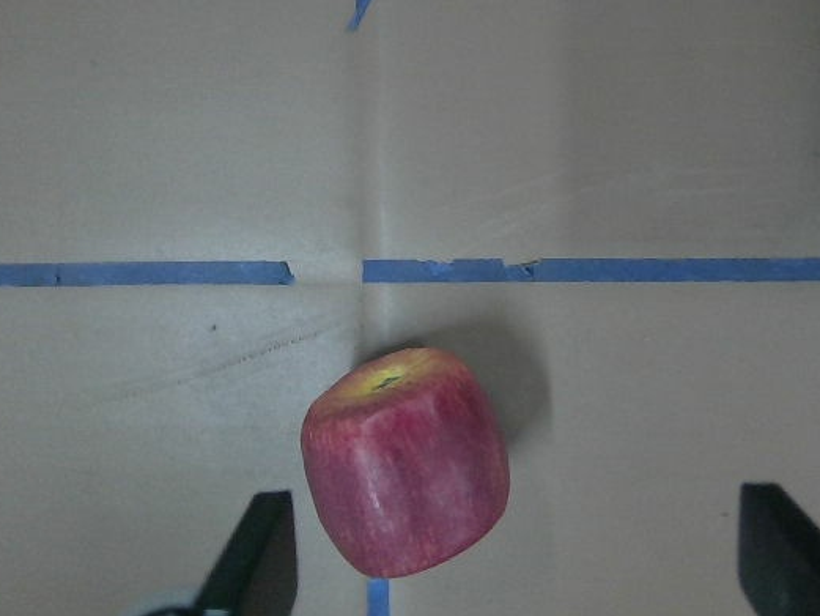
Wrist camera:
Input: How far am I from the red apple near (403, 452), measured at the fingertips?
Output: ~10.1cm
